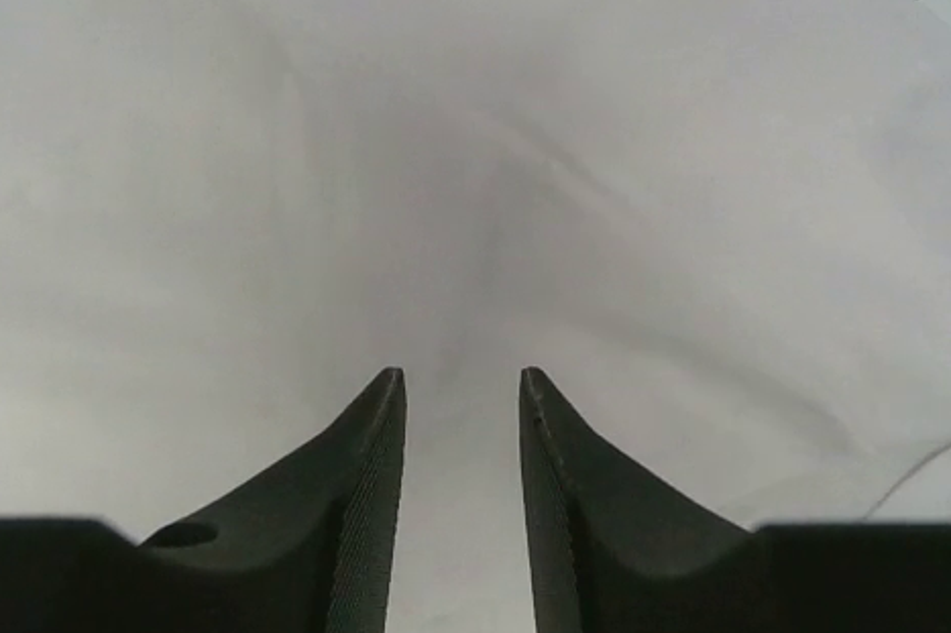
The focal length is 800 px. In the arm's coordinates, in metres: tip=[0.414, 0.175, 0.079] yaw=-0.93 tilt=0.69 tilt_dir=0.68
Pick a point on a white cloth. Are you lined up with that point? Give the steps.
White cloth: pixel (237, 98)
Going straight down, the gripper lands at: (472, 308)
Gap right in the image ≈ -0.059 m
Gap up in the image ≈ 0.054 m
Image right, in the arm's axes = (cos(yaw), sin(yaw)) = (cos(-0.93), sin(-0.93)) = (0.598, -0.802)
Image up, in the arm's axes = (-sin(yaw), cos(yaw)) = (0.802, 0.598)
Move = gap right × image right + gap up × image up = -0.059 × (0.598, -0.802) + 0.054 × (0.802, 0.598) = (0.008, 0.080) m
New position = tip + move = (0.414, 0.175) + (0.008, 0.080) = (0.422, 0.255) m
Length of the move = √(0.008² + 0.080²) = 0.080 m
Lined up (within 0.02 m)? 0.080 ≥ 0.02, so no
